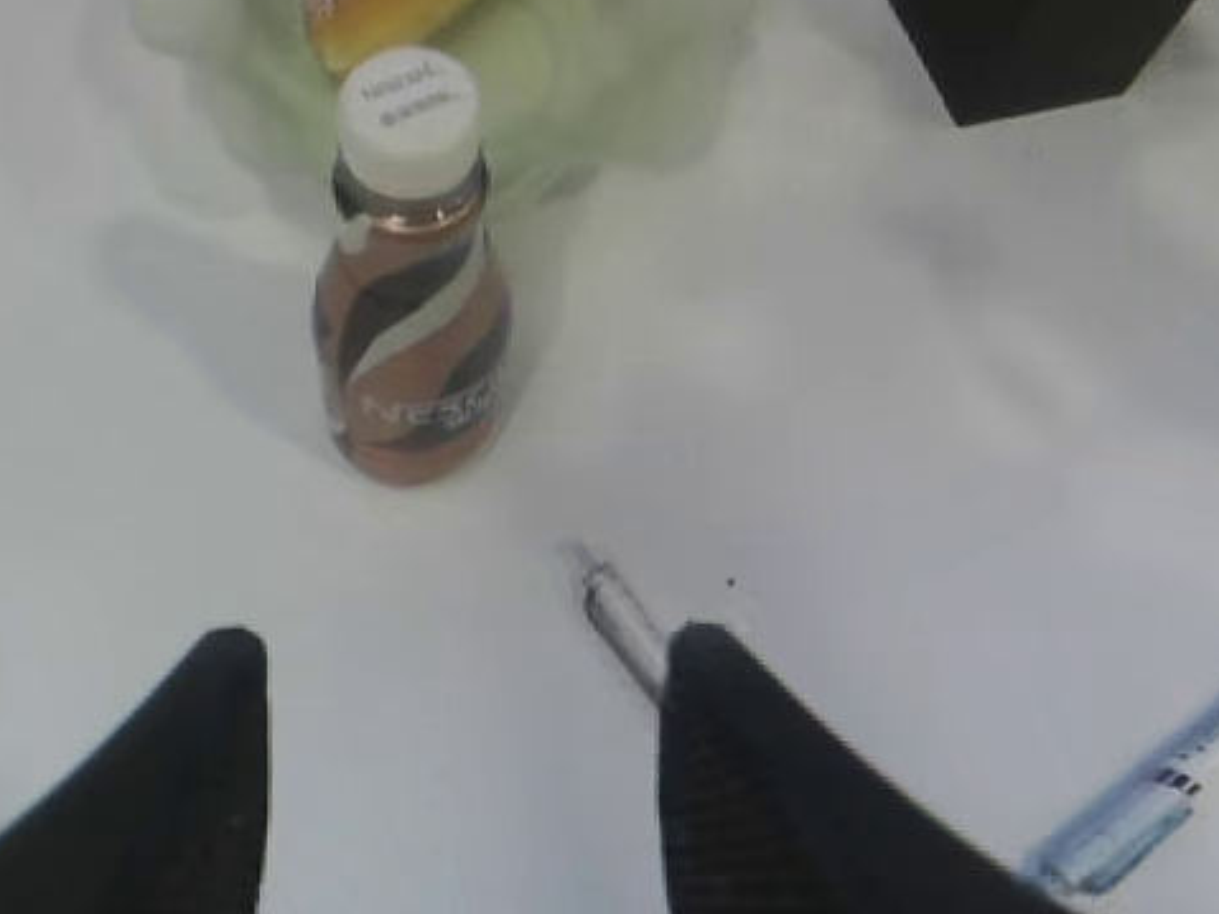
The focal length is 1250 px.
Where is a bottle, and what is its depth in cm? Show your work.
Position in the image: (416, 319)
Opposite edges: (324, 267), (497, 267)
Apparent size = 497 - 324 = 173 px
True size ≈ 4.5 cm
Depth = focal length * true size / apparent size = 1250 * 4.5 / 173 = 32.5 cm
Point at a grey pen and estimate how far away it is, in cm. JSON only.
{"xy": [606, 599], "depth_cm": 38.5}
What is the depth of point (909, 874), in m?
0.077
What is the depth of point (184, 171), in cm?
46.4
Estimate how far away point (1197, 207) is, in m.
0.465
